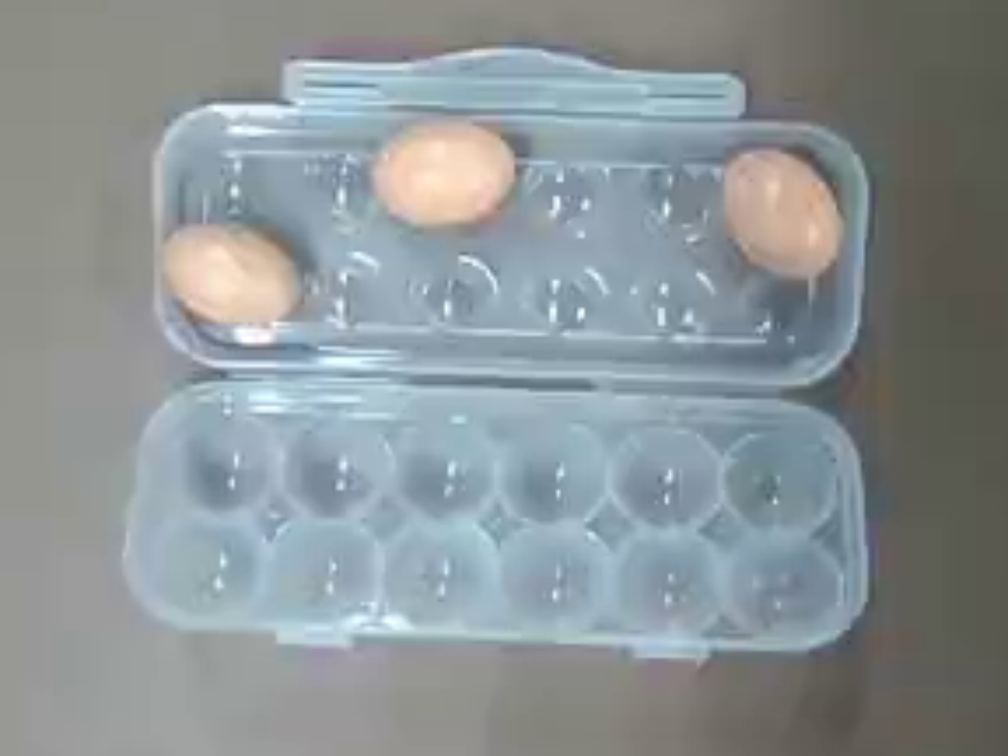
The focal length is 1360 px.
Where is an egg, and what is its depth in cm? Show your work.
Position in the image: (442, 169)
Edges: (376, 173), (512, 173)
Size in the image = 512 - 376 = 136 px
Real size ≈ 5.7 cm
Depth = focal length × real size / size in the image = 1360 × 5.7 / 136 = 57.0 cm
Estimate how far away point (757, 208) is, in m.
0.557
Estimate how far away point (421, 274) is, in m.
0.596
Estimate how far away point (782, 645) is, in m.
0.553
